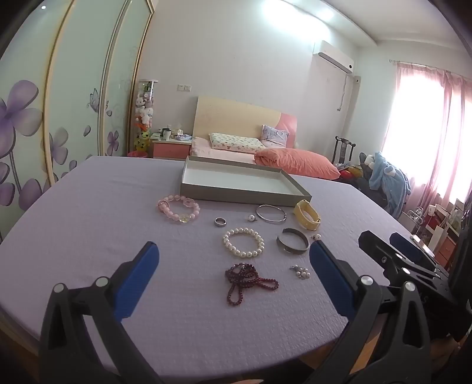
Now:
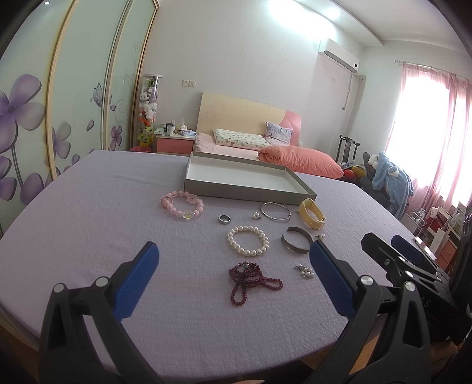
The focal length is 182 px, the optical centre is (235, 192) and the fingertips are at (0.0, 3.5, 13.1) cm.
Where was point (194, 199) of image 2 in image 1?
[190, 203]
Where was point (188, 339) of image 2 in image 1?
[186, 338]
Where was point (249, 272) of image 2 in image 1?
[244, 273]
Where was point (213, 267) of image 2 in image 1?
[209, 268]
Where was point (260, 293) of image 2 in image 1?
[256, 293]
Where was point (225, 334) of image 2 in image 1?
[222, 333]
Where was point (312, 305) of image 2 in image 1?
[308, 304]
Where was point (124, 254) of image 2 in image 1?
[121, 257]
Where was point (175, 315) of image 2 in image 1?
[172, 316]
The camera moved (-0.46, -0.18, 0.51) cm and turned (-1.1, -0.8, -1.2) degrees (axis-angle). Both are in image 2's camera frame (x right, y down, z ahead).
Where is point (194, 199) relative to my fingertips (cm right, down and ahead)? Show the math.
Same point in image 1: (190, 203)
Lens distortion: small
Corrected for the turn = (190, 203) rotated by (1.1, 0.8, 1.2) degrees = (193, 199)
Disparity in x = 193 - 194 = -1 px, too small to triangulate
Estimated depth: about 35.6 cm
Right of the camera = (x - centre x) * depth / focal length = (194 - 235) * 35.6 / 182 = -8.0 cm
Down from the camera = (y - centre y) * depth / focal length = (199 - 192) * 35.6 / 182 = 1.4 cm
Offset = (right, down, depth) - fingertips = (-8.0, 1.4, 35.6) - (0.0, 3.5, 13.1) = (-8.0, -2.1, 22.5) cm
Would closing now pinch that exact spot? no
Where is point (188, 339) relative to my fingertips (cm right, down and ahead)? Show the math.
Same point in image 1: (186, 338)
Lens distortion: too large to triangulate
Estimated depth: about 13.2 cm
Right of the camera: about -4.6 cm
Down from the camera: about 14.6 cm
Offset = (right, down, depth) - fingertips = (-4.6, 14.6, 13.2) - (0.0, 3.5, 13.1) = (-4.6, 11.1, 0.1) cm
Would closing now pinch that exact spot? no
